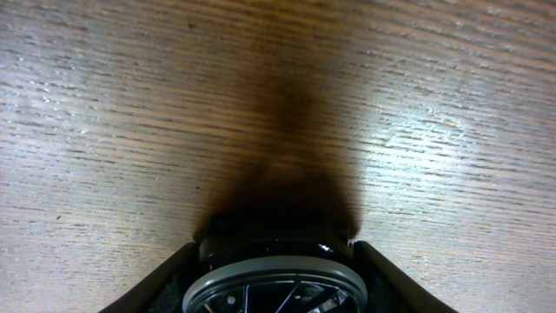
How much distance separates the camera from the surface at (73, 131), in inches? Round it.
3
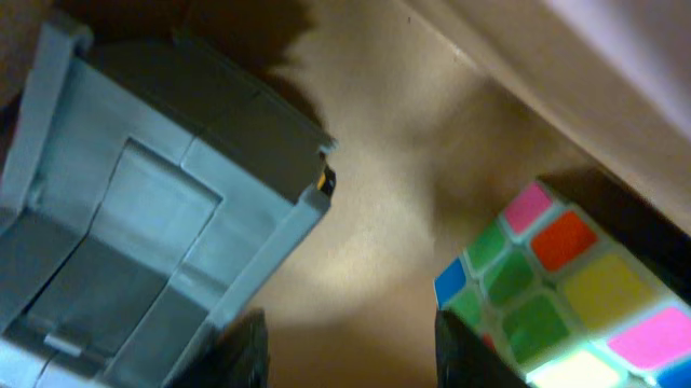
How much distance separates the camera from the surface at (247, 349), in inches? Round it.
3
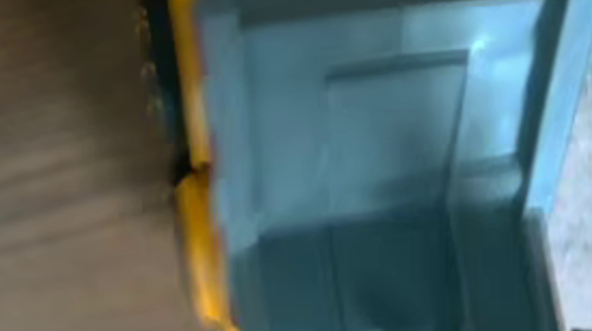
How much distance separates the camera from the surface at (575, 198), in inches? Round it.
8
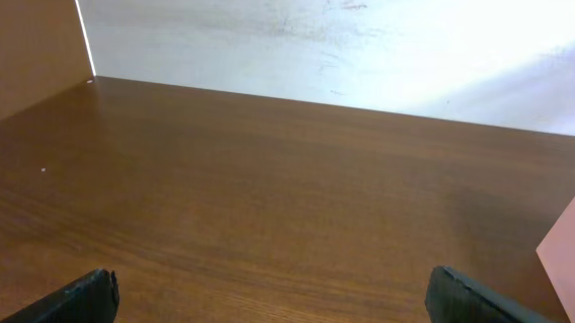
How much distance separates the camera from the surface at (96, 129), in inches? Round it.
20
